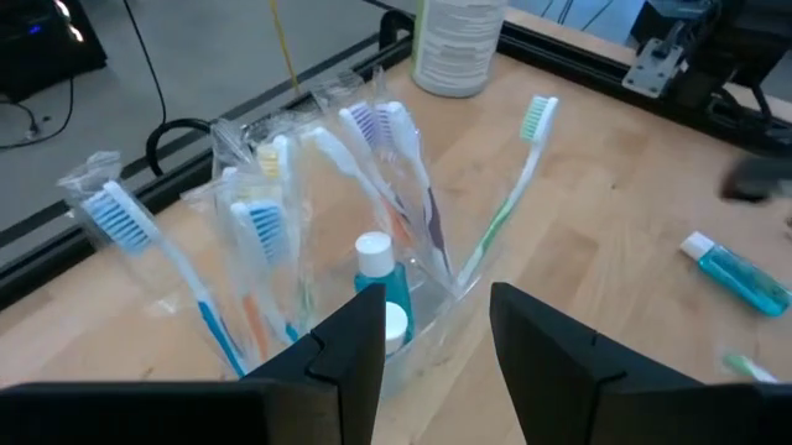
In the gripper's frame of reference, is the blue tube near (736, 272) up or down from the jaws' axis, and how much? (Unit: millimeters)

103 down

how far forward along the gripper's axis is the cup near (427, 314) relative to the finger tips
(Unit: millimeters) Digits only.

182

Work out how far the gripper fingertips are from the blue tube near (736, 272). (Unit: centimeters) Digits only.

37.6

